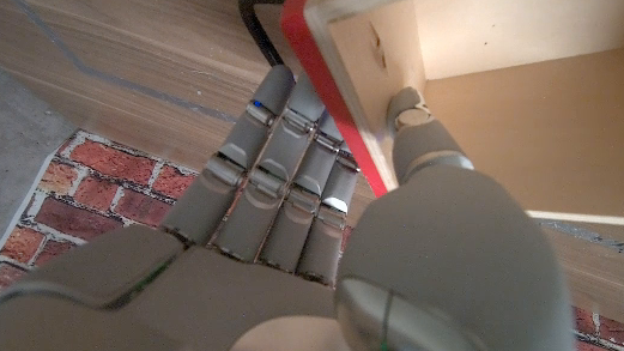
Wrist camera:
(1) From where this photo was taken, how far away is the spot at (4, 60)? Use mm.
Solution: Approximately 420 millimeters.
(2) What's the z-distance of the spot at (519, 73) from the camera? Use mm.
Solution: Approximately 158 millimeters.
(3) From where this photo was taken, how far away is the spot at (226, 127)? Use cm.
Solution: Approximately 35.7 centimeters.
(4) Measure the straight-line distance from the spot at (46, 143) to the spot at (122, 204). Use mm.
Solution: Approximately 193 millimeters.
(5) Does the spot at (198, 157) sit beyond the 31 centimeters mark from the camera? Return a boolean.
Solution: True
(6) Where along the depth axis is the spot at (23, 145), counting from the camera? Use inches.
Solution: Approximately 20.2 inches.
